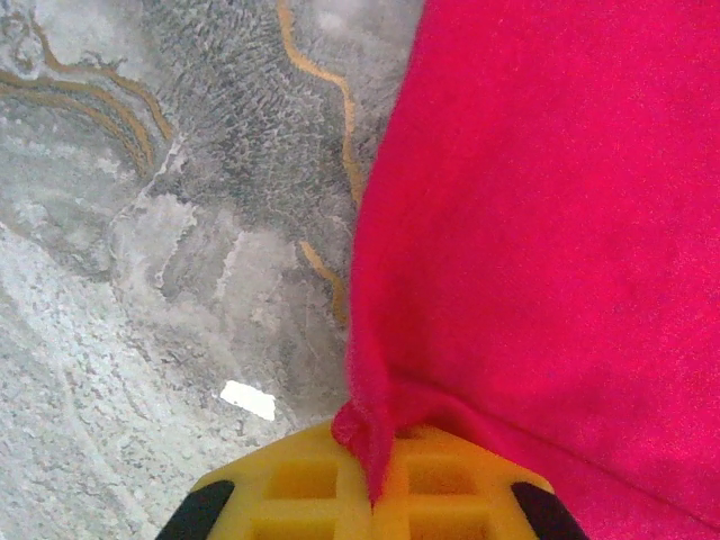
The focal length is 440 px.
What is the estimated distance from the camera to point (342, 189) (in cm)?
8.9

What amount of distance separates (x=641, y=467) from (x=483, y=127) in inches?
3.12

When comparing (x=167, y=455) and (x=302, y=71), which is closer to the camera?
(x=302, y=71)

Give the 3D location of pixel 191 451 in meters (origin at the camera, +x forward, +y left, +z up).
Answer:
(0.105, 0.042, -0.043)

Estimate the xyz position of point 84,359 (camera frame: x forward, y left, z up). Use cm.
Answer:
(10.2, 6.5, -2.1)

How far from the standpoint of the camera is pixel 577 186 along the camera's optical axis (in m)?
0.084

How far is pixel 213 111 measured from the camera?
3.46 inches

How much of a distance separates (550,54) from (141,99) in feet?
0.261

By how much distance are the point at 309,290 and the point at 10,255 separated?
2.67 inches

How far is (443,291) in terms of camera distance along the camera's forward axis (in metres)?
0.089

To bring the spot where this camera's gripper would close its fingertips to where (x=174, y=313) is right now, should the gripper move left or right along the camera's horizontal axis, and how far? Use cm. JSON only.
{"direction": "left", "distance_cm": 4.4}

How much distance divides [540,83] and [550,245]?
0.030 m

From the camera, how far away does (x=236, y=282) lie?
95mm

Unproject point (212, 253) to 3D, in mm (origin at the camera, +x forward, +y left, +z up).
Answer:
(94, 33, 4)

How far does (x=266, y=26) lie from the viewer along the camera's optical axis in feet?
0.275

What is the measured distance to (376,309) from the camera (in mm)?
91

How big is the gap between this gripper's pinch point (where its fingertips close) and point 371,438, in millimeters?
18

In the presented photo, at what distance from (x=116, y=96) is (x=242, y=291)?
4.7 cm

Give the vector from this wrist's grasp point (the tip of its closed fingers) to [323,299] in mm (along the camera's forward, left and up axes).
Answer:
(2, 10, 29)

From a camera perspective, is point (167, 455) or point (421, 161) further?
point (167, 455)

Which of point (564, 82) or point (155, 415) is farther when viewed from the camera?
point (155, 415)

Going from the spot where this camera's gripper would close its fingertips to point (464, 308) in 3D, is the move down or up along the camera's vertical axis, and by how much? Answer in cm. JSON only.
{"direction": "up", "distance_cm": 2.7}

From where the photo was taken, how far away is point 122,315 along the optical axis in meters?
0.099

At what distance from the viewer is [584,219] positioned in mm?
85
